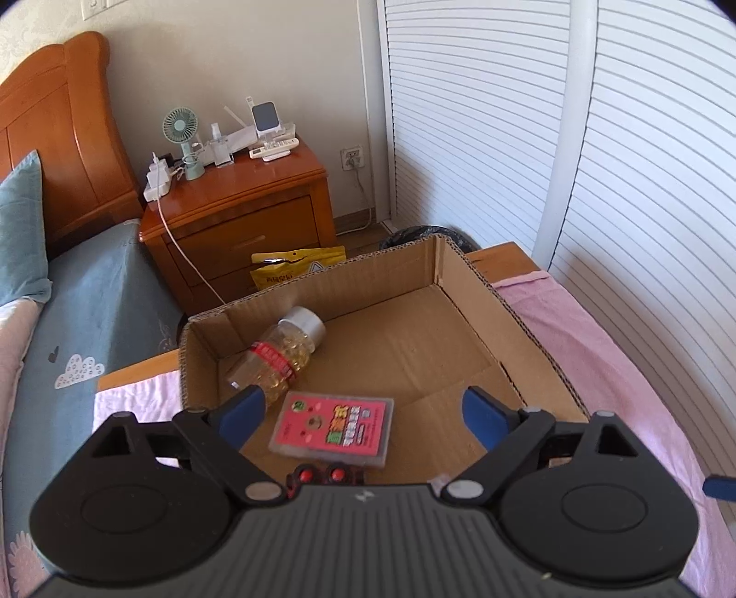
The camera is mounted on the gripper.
How far off is the wooden nightstand at (239, 216) from whoever took this picture? Round it. Reply in plain English. The estimated depth of the wooden nightstand at (239, 216) from the camera is 30 in.
What's the range from the camera to the pink card case at (334, 428)? Round it. Reply in plain English. In this image, the depth of the pink card case at (334, 428) is roughly 10 in.
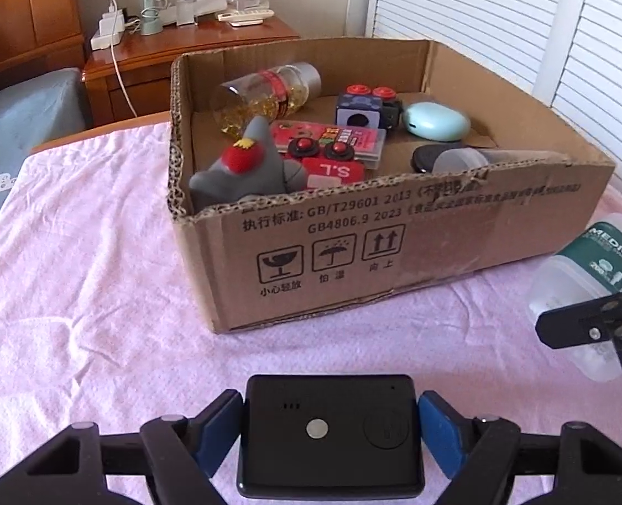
How far off is the cardboard box at (392, 245) from whoever took this picture? Round it. Reply in plain English. The estimated depth of the cardboard box at (392, 245) from the camera is 8 in.
What's the range from the camera to point (522, 464)? Round it. Reply in plain English. In this image, the depth of point (522, 464) is roughly 3 in.
